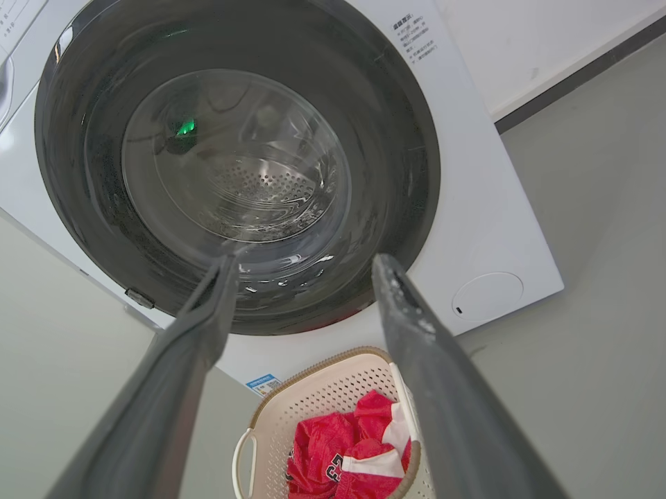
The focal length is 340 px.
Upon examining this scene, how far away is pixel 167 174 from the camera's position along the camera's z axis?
45.9cm

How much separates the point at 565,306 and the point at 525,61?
26.92 inches

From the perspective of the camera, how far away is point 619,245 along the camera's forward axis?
2.105 feet

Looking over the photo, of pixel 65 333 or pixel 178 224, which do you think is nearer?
pixel 178 224

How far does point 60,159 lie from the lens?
15.24 inches

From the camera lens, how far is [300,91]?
37.0 cm

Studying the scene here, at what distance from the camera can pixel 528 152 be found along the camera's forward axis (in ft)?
3.131

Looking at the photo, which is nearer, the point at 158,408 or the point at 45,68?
the point at 158,408

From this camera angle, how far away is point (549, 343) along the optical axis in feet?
1.966

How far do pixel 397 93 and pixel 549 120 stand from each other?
33.50 inches

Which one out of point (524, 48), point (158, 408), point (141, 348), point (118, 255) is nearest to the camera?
point (158, 408)

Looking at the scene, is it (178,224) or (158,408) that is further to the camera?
(178,224)

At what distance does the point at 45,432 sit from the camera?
100.8 cm

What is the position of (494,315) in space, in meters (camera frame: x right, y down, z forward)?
(0.292, 0.120, 0.647)

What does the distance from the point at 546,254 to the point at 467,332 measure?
21.8 centimetres

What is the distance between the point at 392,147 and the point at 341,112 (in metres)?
0.069

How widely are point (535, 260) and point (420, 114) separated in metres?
0.353

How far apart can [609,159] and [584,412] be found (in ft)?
1.853

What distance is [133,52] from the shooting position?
32.8cm

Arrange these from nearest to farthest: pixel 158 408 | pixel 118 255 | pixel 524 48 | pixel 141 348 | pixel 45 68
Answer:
pixel 158 408, pixel 45 68, pixel 118 255, pixel 524 48, pixel 141 348

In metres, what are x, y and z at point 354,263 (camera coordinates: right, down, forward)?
(0.030, 0.019, 0.498)

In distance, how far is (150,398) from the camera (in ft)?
0.211

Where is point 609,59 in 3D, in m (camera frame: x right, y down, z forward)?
(0.745, -0.512, 0.948)
